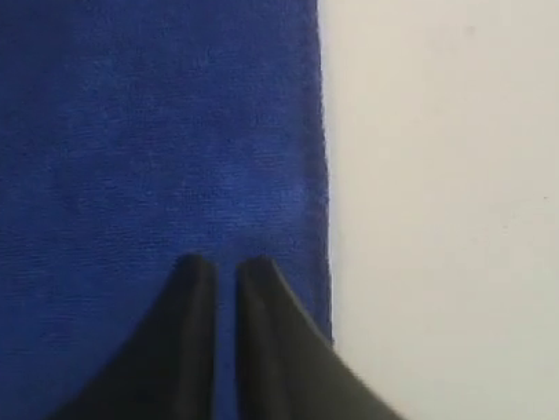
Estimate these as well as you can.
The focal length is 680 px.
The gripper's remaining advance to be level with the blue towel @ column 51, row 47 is 9.3 centimeters.
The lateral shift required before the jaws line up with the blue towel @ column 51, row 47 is 4.8 centimeters left.
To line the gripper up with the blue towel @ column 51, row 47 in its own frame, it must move 2.5 centimeters up.
